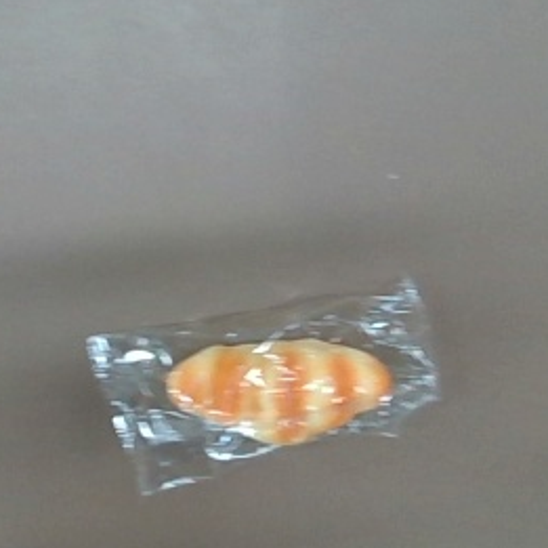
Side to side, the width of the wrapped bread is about 3.2 inches.
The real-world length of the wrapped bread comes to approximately 7.8 inches.
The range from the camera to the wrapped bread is 18.6 inches.
